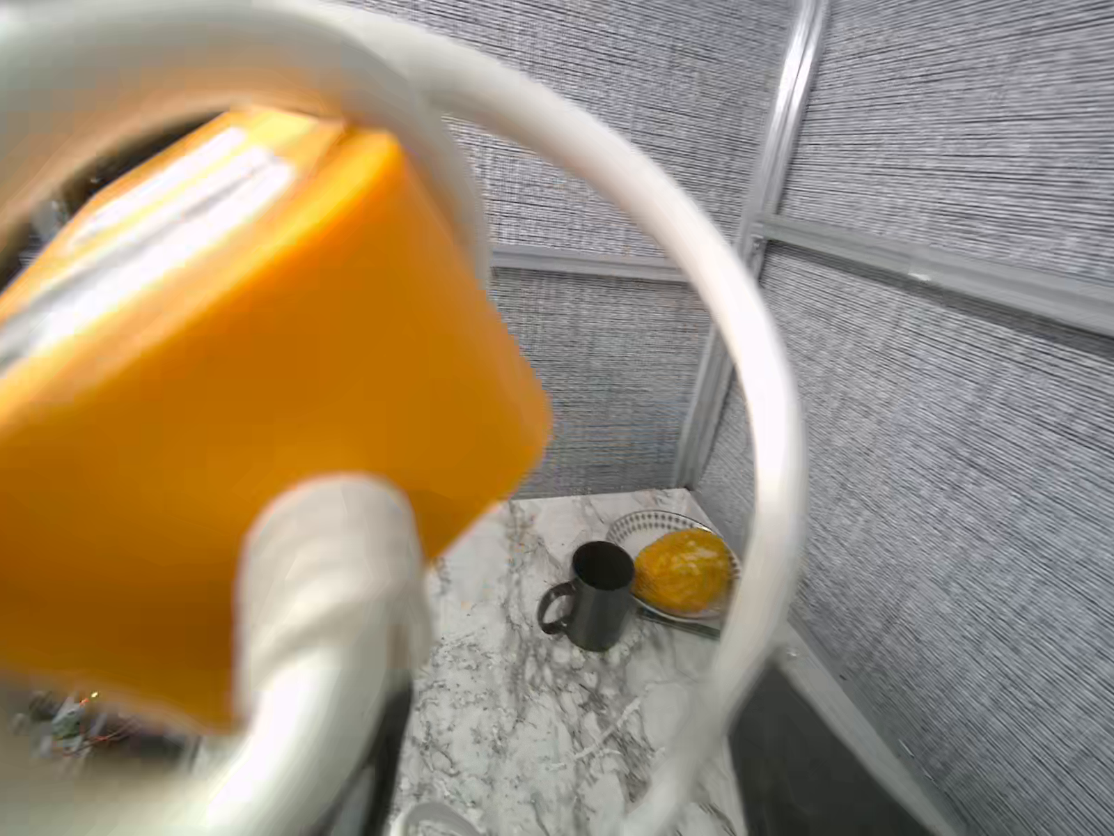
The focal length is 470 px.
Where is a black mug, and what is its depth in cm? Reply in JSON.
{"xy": [593, 622], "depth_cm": 56.3}
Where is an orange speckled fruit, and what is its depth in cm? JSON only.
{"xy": [681, 582], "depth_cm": 62.8}
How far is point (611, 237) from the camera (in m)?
0.739
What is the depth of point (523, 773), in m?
0.456
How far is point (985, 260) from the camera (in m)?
0.447
